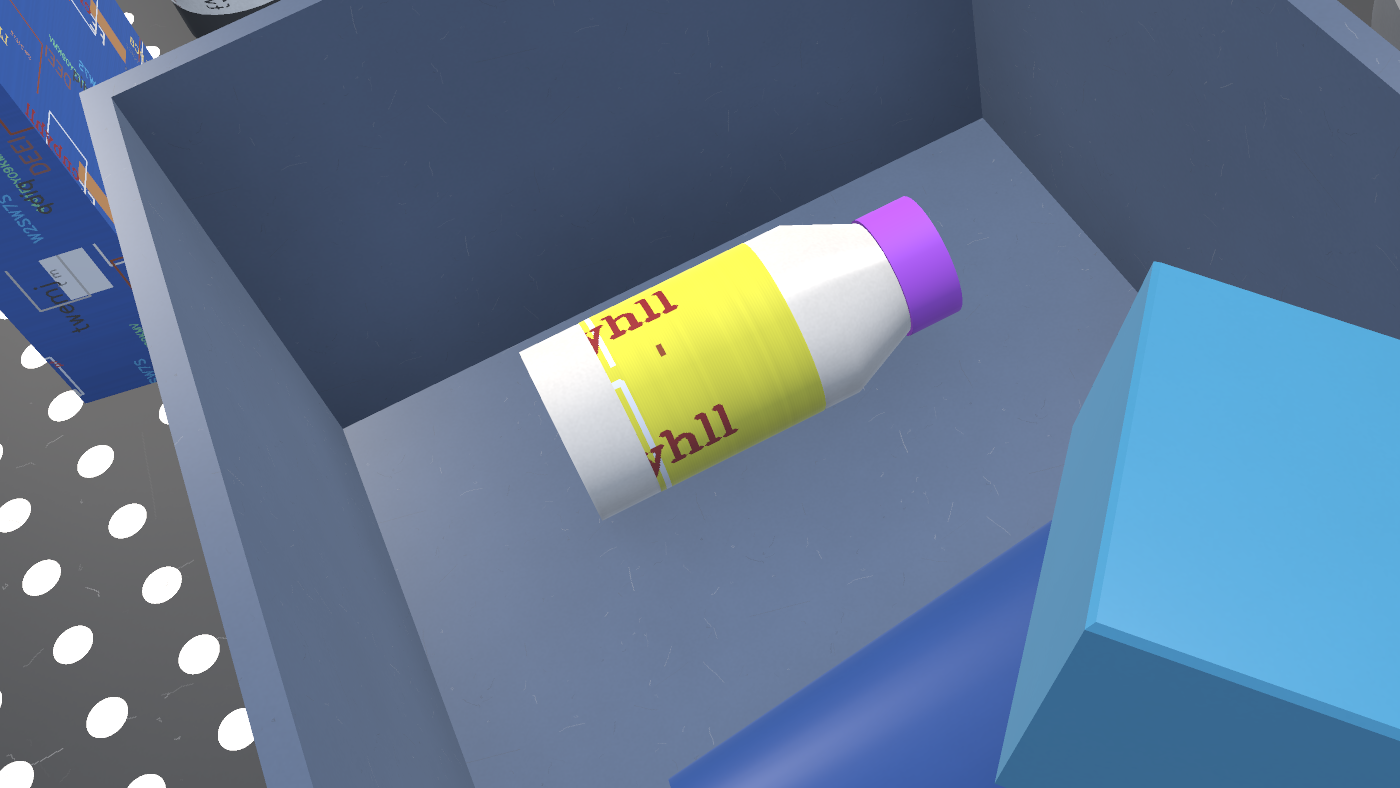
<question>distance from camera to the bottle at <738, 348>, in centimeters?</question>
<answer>~33.6cm</answer>
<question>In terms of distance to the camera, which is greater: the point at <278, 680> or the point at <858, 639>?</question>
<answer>the point at <858, 639></answer>
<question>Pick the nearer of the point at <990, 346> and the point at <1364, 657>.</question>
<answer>the point at <1364, 657></answer>
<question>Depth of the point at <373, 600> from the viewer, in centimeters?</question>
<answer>~32.0cm</answer>
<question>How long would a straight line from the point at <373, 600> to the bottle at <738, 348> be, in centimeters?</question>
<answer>~9.4cm</answer>
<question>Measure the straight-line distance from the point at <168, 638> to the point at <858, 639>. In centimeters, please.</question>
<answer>~16.9cm</answer>
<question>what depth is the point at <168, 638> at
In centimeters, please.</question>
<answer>~37.5cm</answer>
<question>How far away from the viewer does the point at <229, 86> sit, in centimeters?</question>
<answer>~31.5cm</answer>
